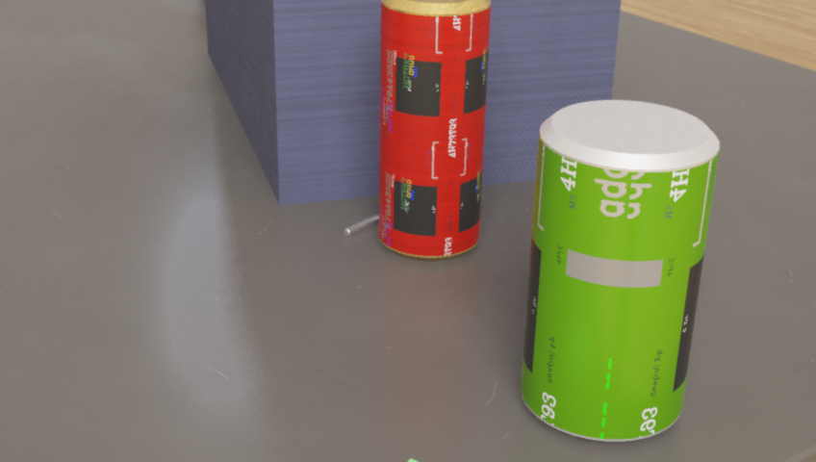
> Work out how far the can at pixel <616, 267> is from the camera's viewpoint. [m] Roughly is fine. Leave out the unit.
0.42
> Report the depth value at point <618, 88>. [m] Roughly is fine. Leave out the unit.
0.86
> In the actual world, the can at pixel <616, 267> is how far from point <547, 114> in m? Roughly is fine. Leave out the unit.
0.27
> For this photo, is point <442, 278> or point <707, 203> closer to the camera?
point <707, 203>
> Which is closest to the camera between point <599, 370> and point <547, 114>?
point <599, 370>
> Give the depth of point <568, 427> relative to the camera. [m] Roughly is fine. Leave out the unit.
0.46
> What's the camera's distance to point <143, 406> in m? Roughly is fine. Leave out the unit.
0.48
